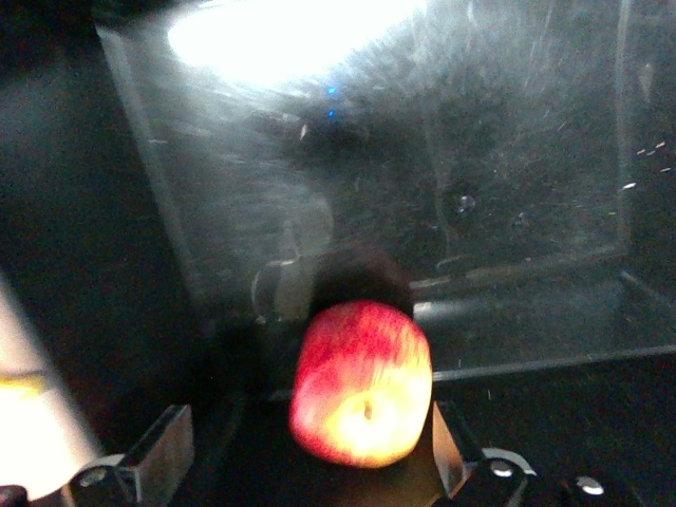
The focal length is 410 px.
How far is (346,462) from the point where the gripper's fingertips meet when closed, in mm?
57

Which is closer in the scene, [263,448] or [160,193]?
[160,193]

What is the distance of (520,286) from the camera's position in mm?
226

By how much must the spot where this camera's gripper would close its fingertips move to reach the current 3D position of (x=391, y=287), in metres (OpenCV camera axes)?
(0.038, -0.046, 0.062)

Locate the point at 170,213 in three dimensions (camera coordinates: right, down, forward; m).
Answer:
(-0.087, -0.023, 0.209)

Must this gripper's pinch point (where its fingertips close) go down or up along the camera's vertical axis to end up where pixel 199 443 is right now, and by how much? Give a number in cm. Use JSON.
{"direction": "down", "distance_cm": 3.9}

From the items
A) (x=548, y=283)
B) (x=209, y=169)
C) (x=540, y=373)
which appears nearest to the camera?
(x=209, y=169)

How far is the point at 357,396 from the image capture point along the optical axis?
0.181 metres

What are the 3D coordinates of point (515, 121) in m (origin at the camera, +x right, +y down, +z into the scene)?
(0.081, -0.063, 0.189)

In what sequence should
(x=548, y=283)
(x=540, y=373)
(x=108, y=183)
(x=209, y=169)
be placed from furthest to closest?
(x=540, y=373), (x=548, y=283), (x=209, y=169), (x=108, y=183)

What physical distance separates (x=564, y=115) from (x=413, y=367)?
0.135 m

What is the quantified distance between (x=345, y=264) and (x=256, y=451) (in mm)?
114

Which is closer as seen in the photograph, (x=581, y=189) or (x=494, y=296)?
(x=581, y=189)

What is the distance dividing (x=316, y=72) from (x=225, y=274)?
0.113 metres

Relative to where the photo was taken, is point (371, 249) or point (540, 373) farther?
point (540, 373)

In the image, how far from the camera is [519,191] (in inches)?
8.01

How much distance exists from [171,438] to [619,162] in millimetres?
227

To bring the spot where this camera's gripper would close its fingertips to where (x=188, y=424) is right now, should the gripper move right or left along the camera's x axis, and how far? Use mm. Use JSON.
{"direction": "left", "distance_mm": 45}

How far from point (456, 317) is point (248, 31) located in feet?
0.588

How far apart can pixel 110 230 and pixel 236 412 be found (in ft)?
0.444

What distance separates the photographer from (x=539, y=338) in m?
0.241

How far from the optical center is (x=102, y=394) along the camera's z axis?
15.9 cm

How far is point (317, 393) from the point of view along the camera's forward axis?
0.182 metres

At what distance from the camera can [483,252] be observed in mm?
217

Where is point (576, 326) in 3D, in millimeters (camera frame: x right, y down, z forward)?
(137, 40, 237)

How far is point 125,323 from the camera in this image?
0.575ft

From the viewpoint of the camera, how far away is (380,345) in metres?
0.187
